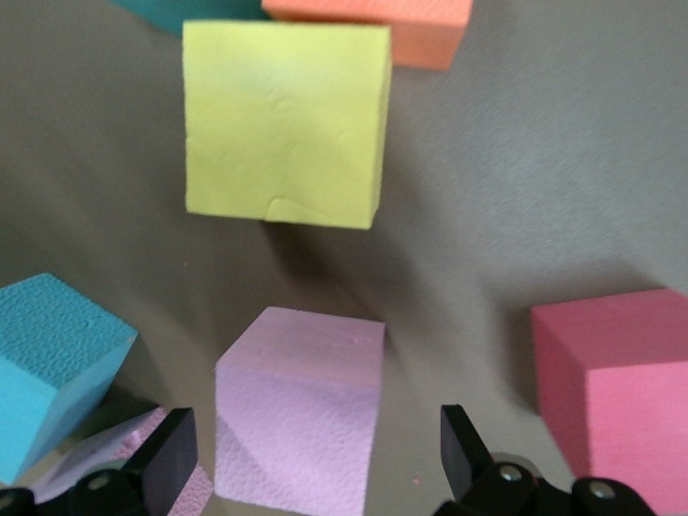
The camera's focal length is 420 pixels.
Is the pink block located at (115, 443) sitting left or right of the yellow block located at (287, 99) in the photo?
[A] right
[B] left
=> [B]
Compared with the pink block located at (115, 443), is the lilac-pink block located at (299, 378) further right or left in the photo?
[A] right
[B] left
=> [A]
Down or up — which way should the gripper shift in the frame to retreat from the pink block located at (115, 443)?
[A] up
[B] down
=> [A]
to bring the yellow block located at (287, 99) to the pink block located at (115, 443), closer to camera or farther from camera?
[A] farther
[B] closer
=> [A]
